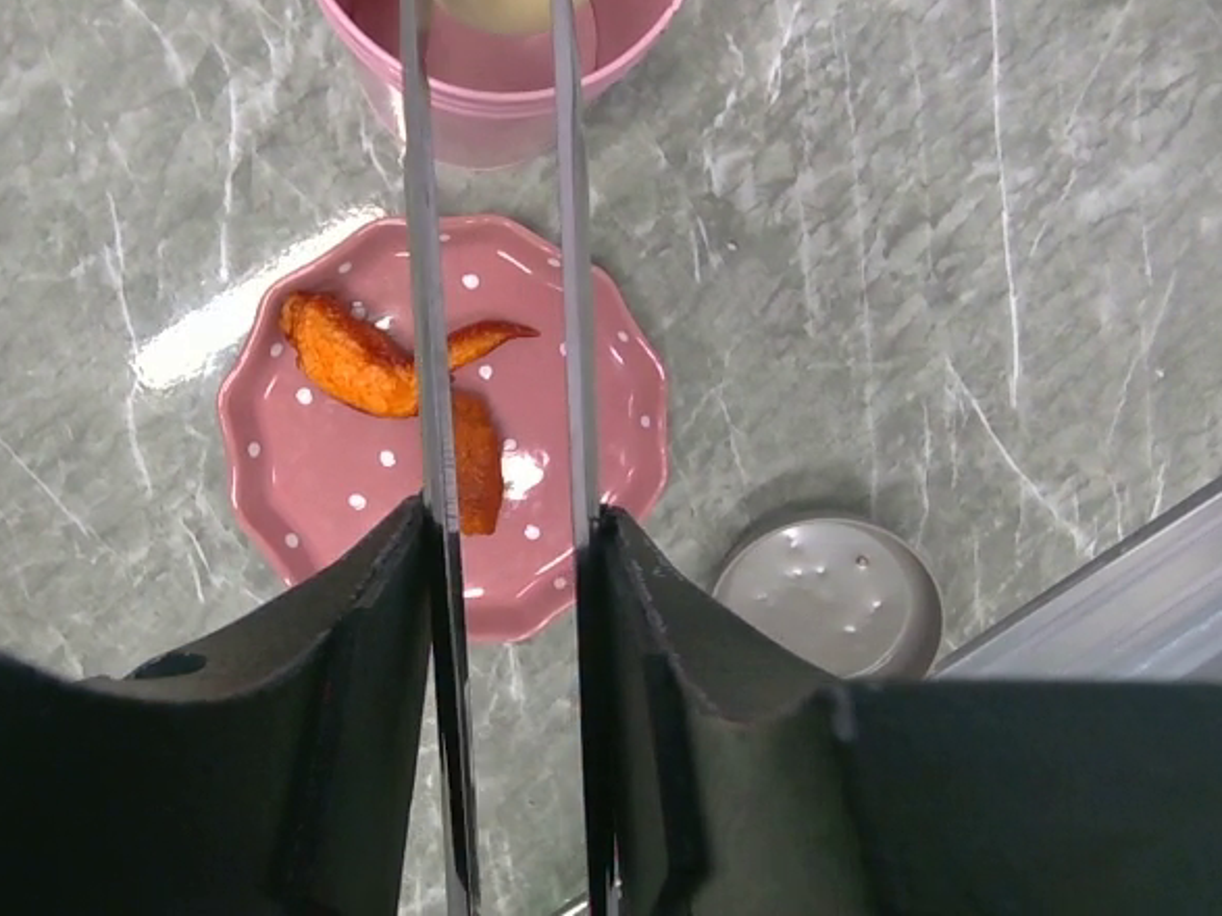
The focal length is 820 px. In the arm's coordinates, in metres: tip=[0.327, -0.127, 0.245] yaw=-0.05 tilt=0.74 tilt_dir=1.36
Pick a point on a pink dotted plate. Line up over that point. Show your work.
Pink dotted plate: pixel (321, 469)
Where the gripper would land: (474, 387)
Error right in the picture ≈ -0.069 m
Error up in the picture ≈ -0.037 m
Picture right, in the arm's axes = (cos(yaw), sin(yaw)) = (cos(-0.05), sin(-0.05)) = (0.999, -0.050)
Picture up, in the arm's axes = (-sin(yaw), cos(yaw)) = (0.050, 0.999)
Move = error right * picture right + error up * picture up = -0.069 * (0.999, -0.050) + (-0.037) * (0.050, 0.999) = (-0.071, -0.034) m
Goal = tip + move = (0.327, -0.127) + (-0.071, -0.034) = (0.256, -0.161) m
Length of the move = sqrt((-0.071)^2 + (-0.034)^2) = 0.079 m
Lined up before the move (within 0.02 m)? 0.079 >= 0.02, so no
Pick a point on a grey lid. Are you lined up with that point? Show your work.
Grey lid: pixel (831, 588)
Where the gripper would land: (474, 387)
Error right in the picture ≈ 0.181 m
Error up in the picture ≈ -0.105 m
Picture right, in the arm's axes = (cos(yaw), sin(yaw)) = (cos(-0.05), sin(-0.05)) = (0.999, -0.050)
Picture up, in the arm's axes = (-sin(yaw), cos(yaw)) = (0.050, 0.999)
Move = error right * picture right + error up * picture up = 0.181 * (0.999, -0.050) + (-0.105) * (0.050, 0.999) = (0.176, -0.114) m
Goal = tip + move = (0.327, -0.127) + (0.176, -0.114) = (0.503, -0.241) m
Length of the move = sqrt(0.176^2 + (-0.114)^2) = 0.210 m
Lined up (within 0.02 m)? 0.210 >= 0.02, so no
